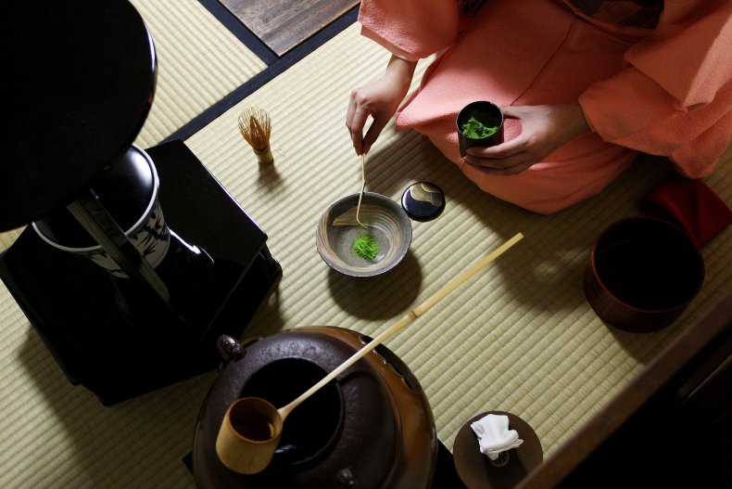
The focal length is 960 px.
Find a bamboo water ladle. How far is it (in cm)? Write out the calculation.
Pixel: (266, 419)
Opposite edges: (219, 456), (522, 236)
Apparent span = √((522 − 219)² + (456 − 236)²) = 374 px
Physical span ≈ 37.6 cm
Distance = focal length × physical span ÷ apparent span = 960 × 37.6 ÷ 374 = 96.5 cm
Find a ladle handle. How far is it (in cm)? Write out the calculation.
Pixel: (402, 322)
Opposite edges: (280, 415), (523, 235)
Apparent span = √((523 − 280)² + (415 − 235)²) = 302 px
Physical span ≈ 33.8 cm
Distance = focal length × physical span ÷ apparent span = 960 × 33.8 ÷ 302 = 107.4 cm
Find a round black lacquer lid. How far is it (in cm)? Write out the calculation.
Pixel: (422, 201)
Opposite edges: (401, 199), (444, 202)
Apparent span = √((444 − 401)² + (202 − 199)²) = 43 px
Physical span ≈ 6.3 cm
Distance = focal length × physical span ÷ apparent span = 960 × 6.3 ÷ 43 = 140.7 cm
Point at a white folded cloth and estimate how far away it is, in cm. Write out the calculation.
Pixel: (495, 435)
Opposite edges: (474, 421), (515, 447)
Apparent span = √((515 − 474)² + (447 − 421)²) = 49 px
Physical span ≈ 6.0 cm
Distance = focal length × physical span ÷ apparent span = 960 × 6.0 ÷ 49 = 117.6 cm
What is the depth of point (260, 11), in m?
1.601
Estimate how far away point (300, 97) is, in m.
1.521
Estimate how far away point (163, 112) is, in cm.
152.9
